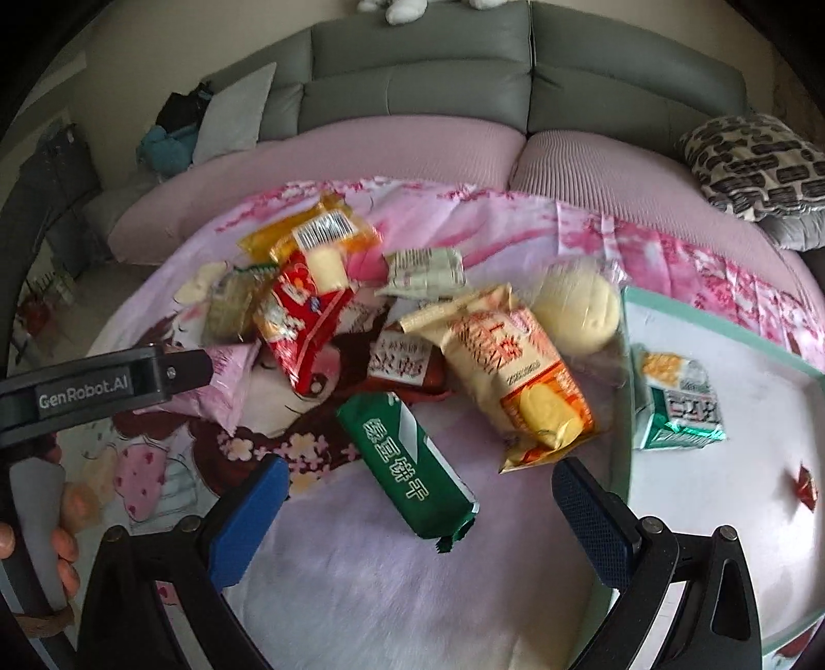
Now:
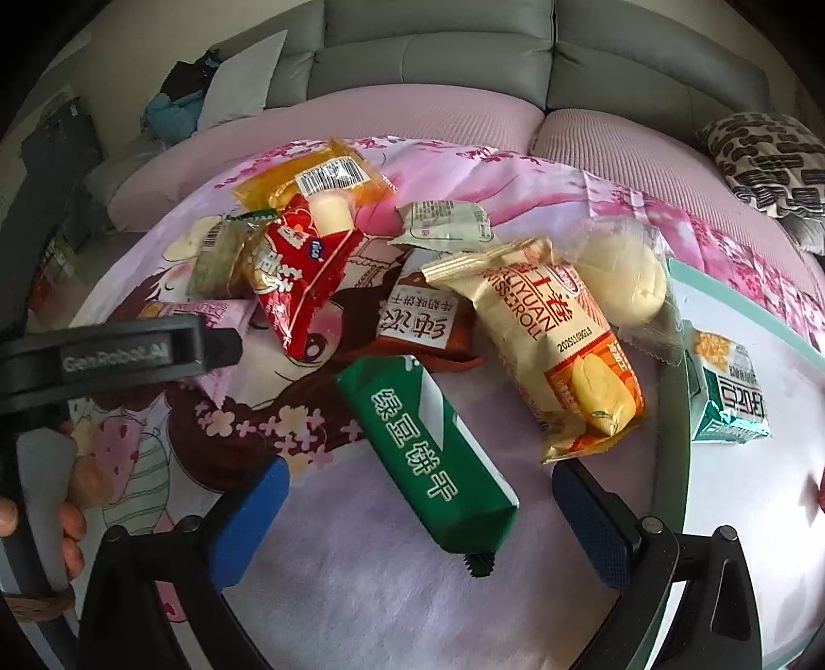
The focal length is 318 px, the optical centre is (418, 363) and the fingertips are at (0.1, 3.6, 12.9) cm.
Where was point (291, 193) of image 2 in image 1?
[289, 247]
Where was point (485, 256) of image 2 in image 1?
[454, 305]
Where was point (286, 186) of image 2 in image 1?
[285, 242]
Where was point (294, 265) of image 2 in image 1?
[297, 317]
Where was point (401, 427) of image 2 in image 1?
[386, 447]
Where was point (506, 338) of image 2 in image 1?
[468, 375]
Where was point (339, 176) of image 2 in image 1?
[330, 229]
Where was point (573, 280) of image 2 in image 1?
[525, 321]
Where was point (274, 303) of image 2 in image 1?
[281, 348]
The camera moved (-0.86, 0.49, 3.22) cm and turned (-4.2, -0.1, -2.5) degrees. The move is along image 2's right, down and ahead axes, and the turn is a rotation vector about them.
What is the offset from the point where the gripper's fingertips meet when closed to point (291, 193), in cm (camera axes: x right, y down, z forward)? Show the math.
Same point in image 1: (289, 247)
Lens distortion: too large to triangulate
Estimated depth ~ 17.5 cm
Right of the camera ~ -8.4 cm
Down from the camera ~ -11.2 cm
From the fingertips = (right, down, depth) - fingertips = (-8.4, -11.2, 17.5) - (0.1, 3.6, 12.9) = (-8.5, -14.8, 4.6) cm
Would closing now pinch that exact spot? no
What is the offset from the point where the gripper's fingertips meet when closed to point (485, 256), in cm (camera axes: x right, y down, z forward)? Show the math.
Same point in image 1: (454, 305)
Lens distortion: too large to triangulate
Estimated depth ~ 12.9 cm
Right of the camera ~ 2.9 cm
Down from the camera ~ -4.6 cm
From the fingertips = (right, down, depth) - fingertips = (2.9, -4.6, 12.9) - (0.1, 3.6, 12.9) = (2.8, -8.2, 0.0) cm
Would closing now pinch that exact spot? no
